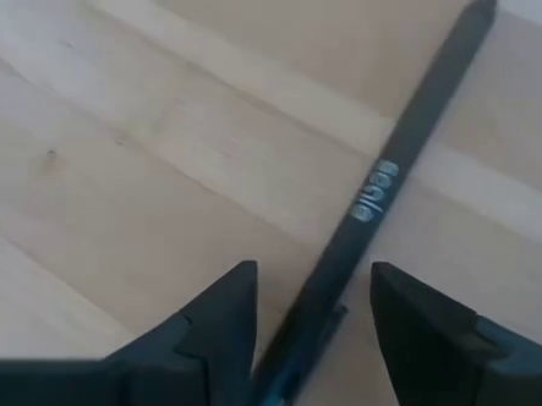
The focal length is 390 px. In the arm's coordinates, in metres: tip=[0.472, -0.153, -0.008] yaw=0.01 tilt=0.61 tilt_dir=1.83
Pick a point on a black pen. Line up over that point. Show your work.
Black pen: pixel (379, 202)
Where the gripper would land: (319, 287)
Offset right in the image ~ 0.017 m
Offset up in the image ~ 0.024 m
Image right, in the arm's axes = (cos(yaw), sin(yaw)) = (cos(0.01), sin(0.01)) = (1.000, 0.010)
Image up, in the arm's axes = (-sin(yaw), cos(yaw)) = (-0.010, 1.000)
Move = offset right * image right + offset up * image up = 0.017 * (1.000, 0.010) + 0.024 * (-0.010, 1.000) = (0.017, 0.024) m
New position = tip + move = (0.472, -0.153) + (0.017, 0.024) = (0.489, -0.129) m
Length of the move = sqrt(0.017**2 + 0.024**2) = 0.029 m
Lined up already (within 0.02 m)? 0.029 >= 0.02, so no
